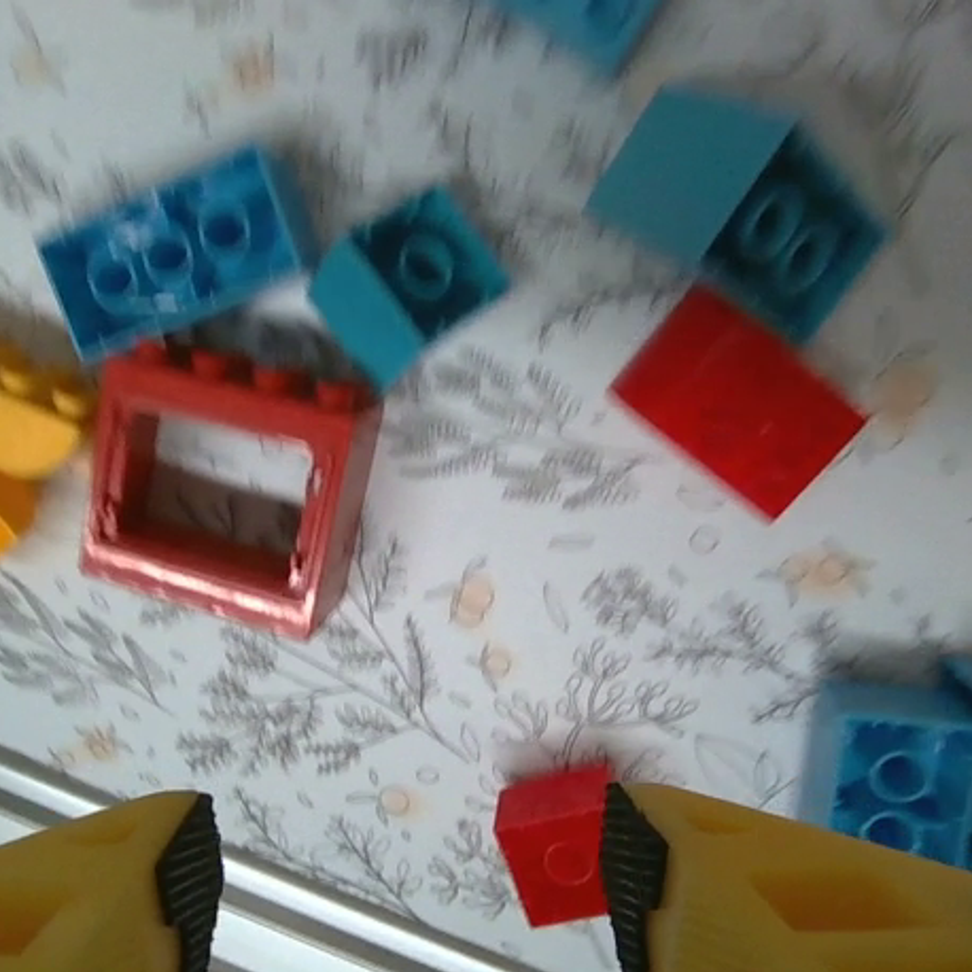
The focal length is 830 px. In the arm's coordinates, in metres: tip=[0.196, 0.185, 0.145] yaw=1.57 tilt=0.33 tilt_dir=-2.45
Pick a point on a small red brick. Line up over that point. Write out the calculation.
Small red brick: pixel (554, 849)
Where the gripper would land: (511, 550)
Error right in the picture ≈ 0.014 m
Error up in the picture ≈ -0.074 m
Picture right, in the arm's axes = (cos(yaw), sin(yaw)) = (cos(1.57), sin(1.57)) = (0.001, 1.000)
Picture up, in the arm's axes = (-sin(yaw), cos(yaw)) = (-1.000, 0.001)
Move = error right * picture right + error up * picture up = 0.014 * (0.001, 1.000) + (-0.074) * (-1.000, 0.001) = (0.074, 0.014) m
Goal = tip + move = (0.196, 0.185) + (0.074, 0.014) = (0.270, 0.199) m
Distance to move = sqrt(0.074^2 + 0.014^2) = 0.075 m
Lined up before moving (within 0.02 m)? 0.075 >= 0.02, so no
